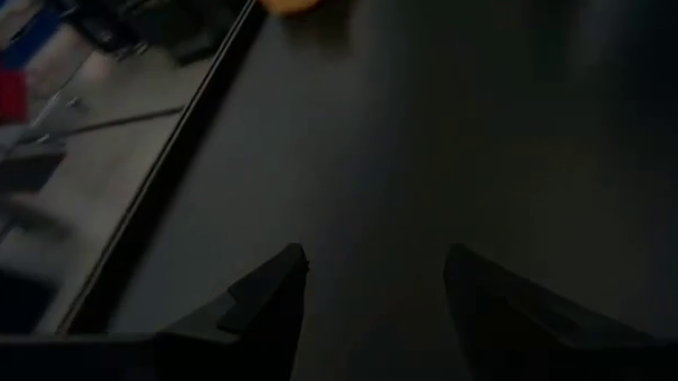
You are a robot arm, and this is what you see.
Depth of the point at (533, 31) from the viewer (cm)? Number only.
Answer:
26.4
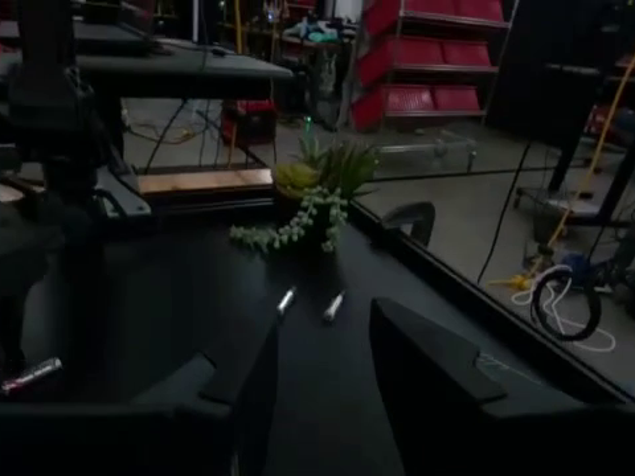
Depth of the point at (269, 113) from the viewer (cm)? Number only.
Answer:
341.6
